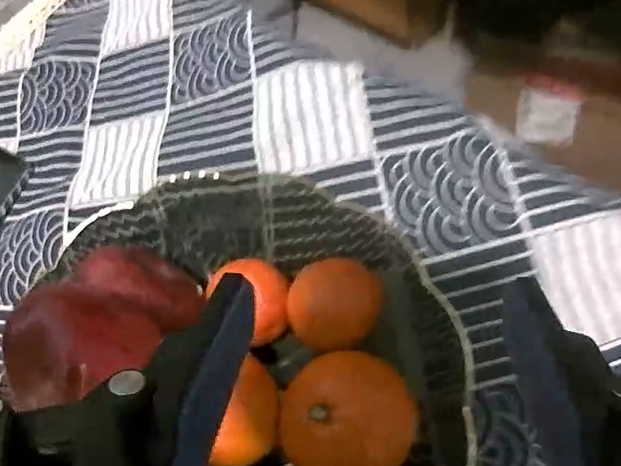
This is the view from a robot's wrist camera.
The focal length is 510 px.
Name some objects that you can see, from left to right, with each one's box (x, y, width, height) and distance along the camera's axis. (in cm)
red apple: [2, 281, 159, 128]; 14.7 cm
red apple: [73, 245, 130, 88]; 22.3 cm
orange fruit: [206, 258, 83, 88]; 24.2 cm
orange fruit: [287, 257, 97, 95]; 22.8 cm

